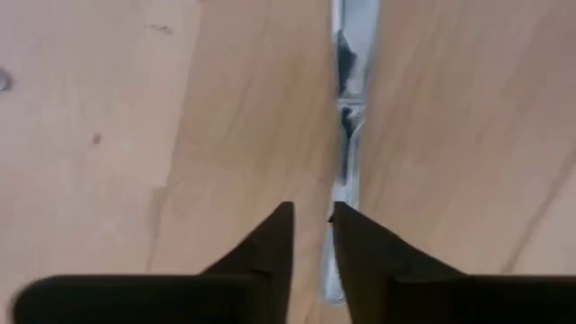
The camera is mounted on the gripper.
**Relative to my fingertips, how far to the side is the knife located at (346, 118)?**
16 millimetres right

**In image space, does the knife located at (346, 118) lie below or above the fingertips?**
above

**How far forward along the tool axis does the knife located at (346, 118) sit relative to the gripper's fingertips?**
39 millimetres

